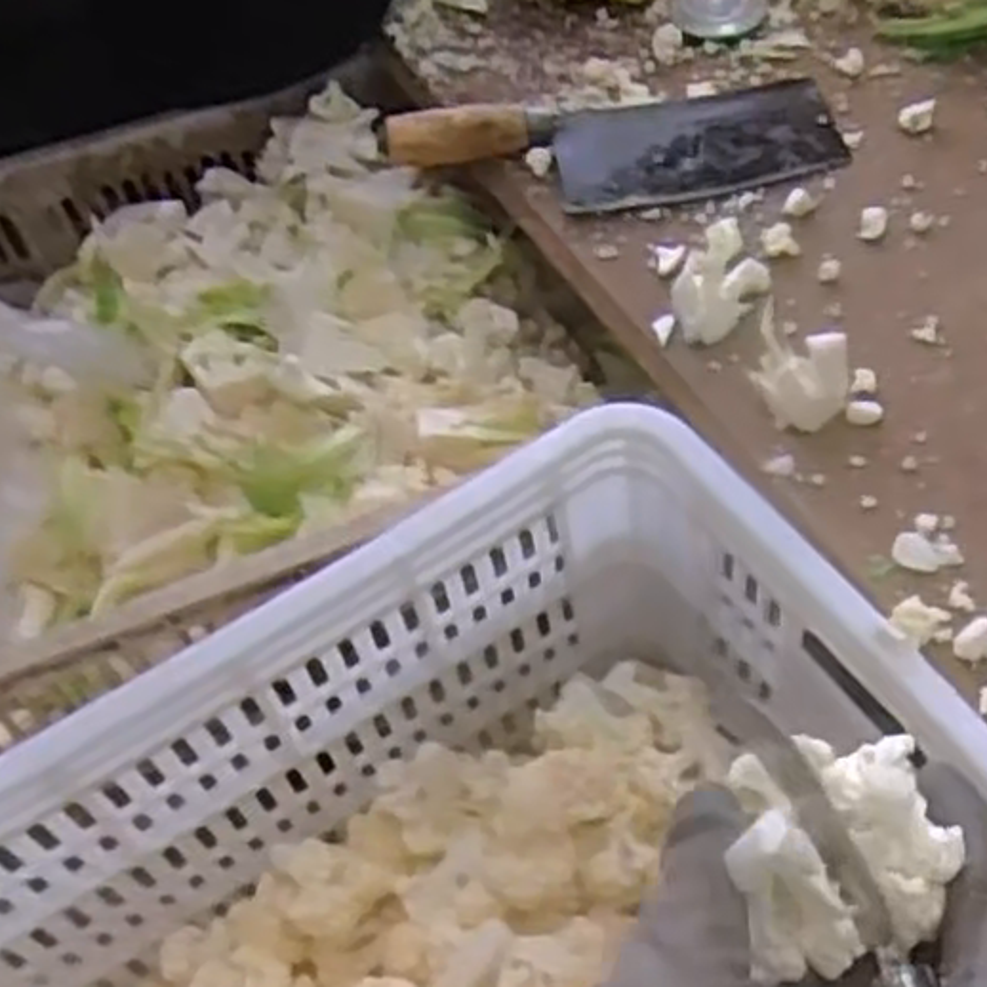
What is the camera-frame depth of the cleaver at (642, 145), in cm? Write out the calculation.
Opposite edges: (388, 159), (835, 121)
Physical span across the line of sight ≈ 26.8 cm
Span in the image = √((835 - 388)² + (159 - 121)²) = 449 px
Focal length ≈ 1360 px
Depth = focal length × physical span / span in the image = 1360 × 26.8 / 449 = 81.2 cm
